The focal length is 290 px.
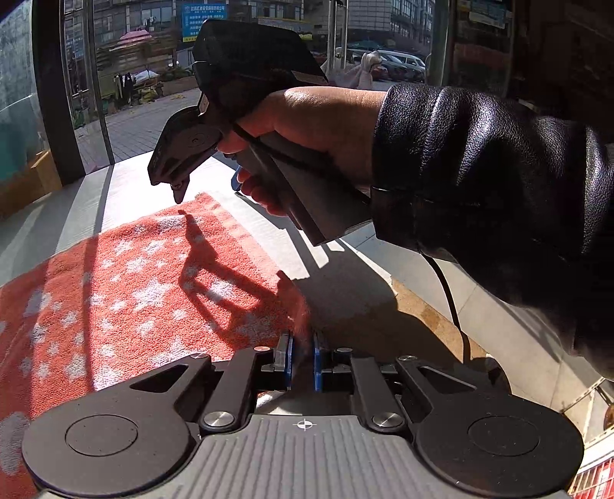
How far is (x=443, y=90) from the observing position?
94mm

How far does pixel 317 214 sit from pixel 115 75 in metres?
6.372

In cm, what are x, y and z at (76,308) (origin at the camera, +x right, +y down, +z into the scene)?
(-19.2, 3.4, 18.5)

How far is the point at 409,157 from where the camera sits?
0.337 ft

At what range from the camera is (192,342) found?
0.172 m

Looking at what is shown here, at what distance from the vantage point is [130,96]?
163.46 inches

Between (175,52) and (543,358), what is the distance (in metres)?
6.595

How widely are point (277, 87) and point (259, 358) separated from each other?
0.474ft

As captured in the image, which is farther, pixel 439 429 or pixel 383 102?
pixel 383 102

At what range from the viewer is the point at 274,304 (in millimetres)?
198

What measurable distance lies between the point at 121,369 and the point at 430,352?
7.99 inches

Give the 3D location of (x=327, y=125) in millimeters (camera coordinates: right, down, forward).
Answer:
(12, -69, 127)

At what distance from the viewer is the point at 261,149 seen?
15.1 centimetres

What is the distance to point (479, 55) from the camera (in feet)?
3.101

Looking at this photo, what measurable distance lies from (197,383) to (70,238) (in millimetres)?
313

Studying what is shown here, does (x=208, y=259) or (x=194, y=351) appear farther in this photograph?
(x=208, y=259)

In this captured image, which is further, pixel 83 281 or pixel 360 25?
pixel 360 25

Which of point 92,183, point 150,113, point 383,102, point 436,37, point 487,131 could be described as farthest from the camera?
point 150,113

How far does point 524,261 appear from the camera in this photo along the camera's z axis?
0.088 metres

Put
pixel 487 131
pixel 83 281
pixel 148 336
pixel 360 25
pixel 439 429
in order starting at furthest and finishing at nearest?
1. pixel 360 25
2. pixel 83 281
3. pixel 148 336
4. pixel 487 131
5. pixel 439 429

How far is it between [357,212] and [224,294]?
0.383 feet

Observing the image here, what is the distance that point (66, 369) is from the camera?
0.143 m

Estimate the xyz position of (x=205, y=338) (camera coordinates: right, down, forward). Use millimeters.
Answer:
(-63, 45, 175)
